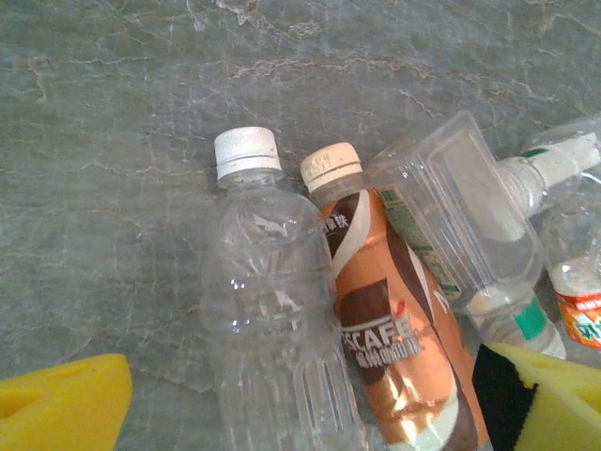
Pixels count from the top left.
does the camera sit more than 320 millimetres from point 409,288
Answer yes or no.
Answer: No
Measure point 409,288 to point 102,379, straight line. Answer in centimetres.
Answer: My estimate is 13.7 centimetres.
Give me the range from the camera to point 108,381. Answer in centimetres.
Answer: It's about 8.5 centimetres away.
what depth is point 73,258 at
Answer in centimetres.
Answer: 17.7 centimetres from the camera.
